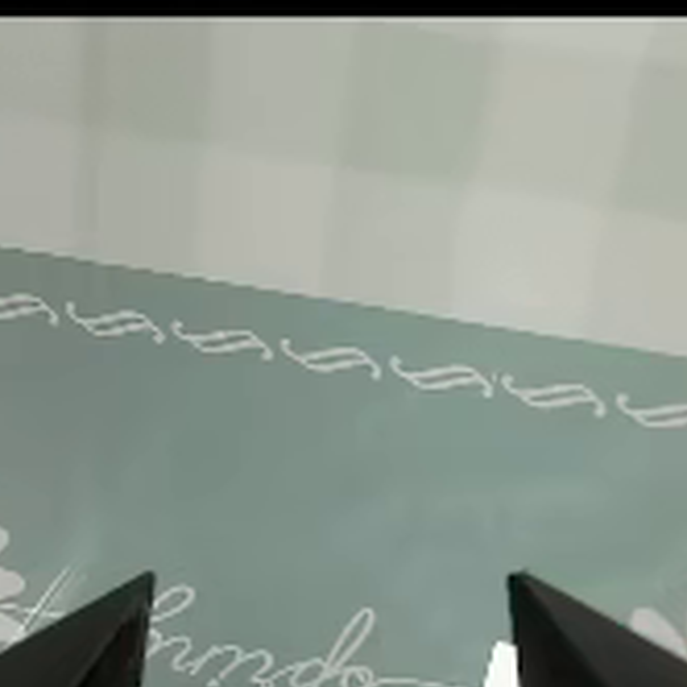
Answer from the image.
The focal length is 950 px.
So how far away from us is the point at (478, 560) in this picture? 0.325 m
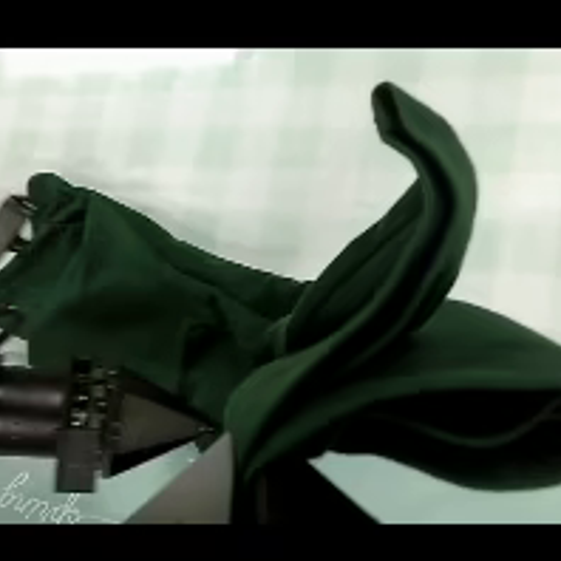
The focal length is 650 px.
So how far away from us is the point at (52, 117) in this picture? 0.691 m
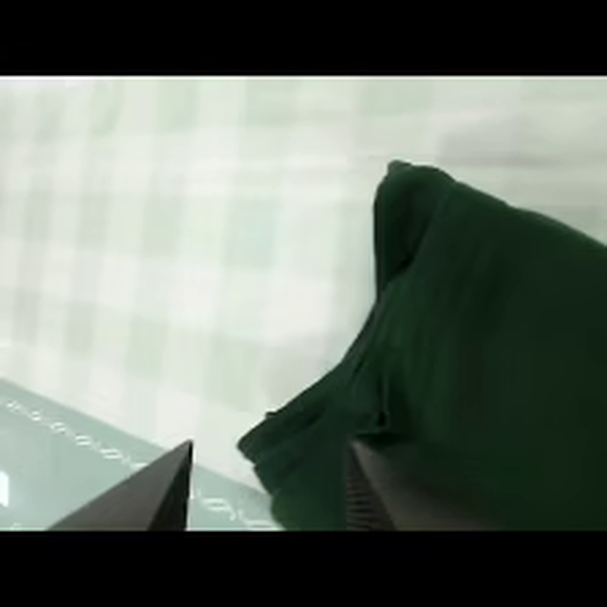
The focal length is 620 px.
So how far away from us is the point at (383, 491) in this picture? 0.155 m
